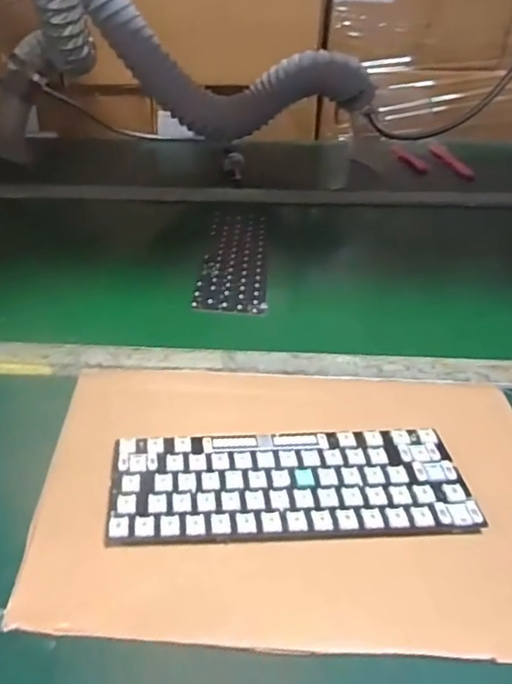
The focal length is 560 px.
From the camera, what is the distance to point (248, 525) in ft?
1.473

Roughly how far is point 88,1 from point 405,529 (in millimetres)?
871

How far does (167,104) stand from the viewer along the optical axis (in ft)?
3.138

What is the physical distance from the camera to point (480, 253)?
1062mm

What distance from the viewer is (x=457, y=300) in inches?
44.79

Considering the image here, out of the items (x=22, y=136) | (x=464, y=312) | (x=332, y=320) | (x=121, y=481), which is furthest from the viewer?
(x=332, y=320)

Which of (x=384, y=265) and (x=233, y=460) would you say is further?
(x=384, y=265)

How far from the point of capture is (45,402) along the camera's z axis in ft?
1.805

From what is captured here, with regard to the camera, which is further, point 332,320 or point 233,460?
point 332,320

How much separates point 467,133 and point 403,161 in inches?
18.33

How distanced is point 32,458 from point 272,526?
22.0cm

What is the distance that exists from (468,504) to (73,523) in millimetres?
304

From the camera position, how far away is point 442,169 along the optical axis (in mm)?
1067

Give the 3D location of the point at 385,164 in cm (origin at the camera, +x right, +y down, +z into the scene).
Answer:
(25.7, -36.0, 111.7)

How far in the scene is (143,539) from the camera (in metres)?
0.432

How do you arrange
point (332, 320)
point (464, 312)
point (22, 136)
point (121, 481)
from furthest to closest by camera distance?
point (332, 320) → point (464, 312) → point (22, 136) → point (121, 481)

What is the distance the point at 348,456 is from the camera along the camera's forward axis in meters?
0.507

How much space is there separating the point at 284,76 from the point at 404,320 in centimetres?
55.3

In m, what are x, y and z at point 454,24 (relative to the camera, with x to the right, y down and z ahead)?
(0.413, -0.664, 1.130)

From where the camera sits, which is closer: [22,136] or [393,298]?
[22,136]

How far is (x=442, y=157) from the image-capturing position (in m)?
1.136

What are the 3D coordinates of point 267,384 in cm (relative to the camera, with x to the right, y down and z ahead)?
(0.8, 3.8, 58.4)

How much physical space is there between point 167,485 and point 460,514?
22.4cm
